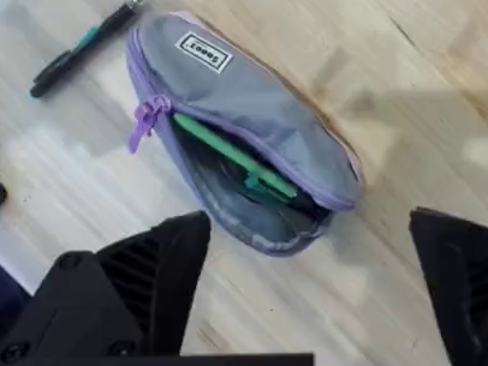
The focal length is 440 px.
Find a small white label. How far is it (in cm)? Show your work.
Pixel: (214, 58)
Endpoints: (181, 38), (226, 64)
Span in pixels = sqrt((226 - 181)**2 + (64 - 38)**2) = 52 px
Physical span ~ 3.9 cm
Depth = focal length * physical span / span in pixels = 440 * 3.9 / 52 = 33.0 cm
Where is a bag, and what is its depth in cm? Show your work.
Pixel: (198, 81)
Endpoints: (128, 52), (331, 218)
Span in pixels = sqrt((331 - 128)**2 + (218 - 52)**2) = 262 px
Physical span ~ 20.1 cm
Depth = focal length * physical span / span in pixels = 440 * 20.1 / 262 = 33.8 cm
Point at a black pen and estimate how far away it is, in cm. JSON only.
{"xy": [73, 57], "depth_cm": 39.9}
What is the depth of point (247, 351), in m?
0.445
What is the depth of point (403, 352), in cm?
42.3
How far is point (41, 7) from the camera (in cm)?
40.1
